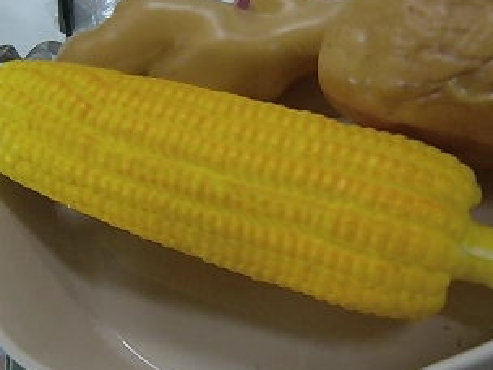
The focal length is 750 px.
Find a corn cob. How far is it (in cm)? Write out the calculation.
Location: (310, 203)
Edge pixels: (227, 267), (269, 102)
Size in the image = √((269 - 227)² + (267 - 102)²) = 170 px
Physical size ≈ 4.0 cm
Distance from the camera = focal length × physical size / size in the image = 750 × 4.0 / 170 = 17.6 cm
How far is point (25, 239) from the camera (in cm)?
21.6
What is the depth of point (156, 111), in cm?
17.9
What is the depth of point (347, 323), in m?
0.205
